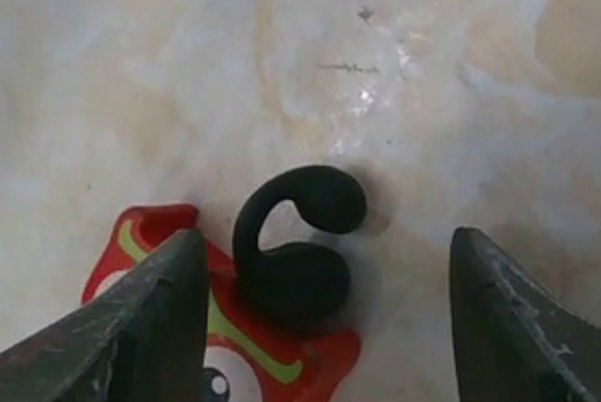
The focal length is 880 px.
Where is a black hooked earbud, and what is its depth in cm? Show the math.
Pixel: (297, 279)
Edges: (278, 325), (311, 166)
Span in pixels = √((311 - 278)² + (325 - 166)²) = 162 px
Actual span ≈ 2.8 cm
Distance from the camera = focal length · actual span / span in pixels = 880 · 2.8 / 162 = 15.2 cm
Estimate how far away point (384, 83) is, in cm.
16.0
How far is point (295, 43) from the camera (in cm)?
16.8
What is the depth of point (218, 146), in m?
0.17
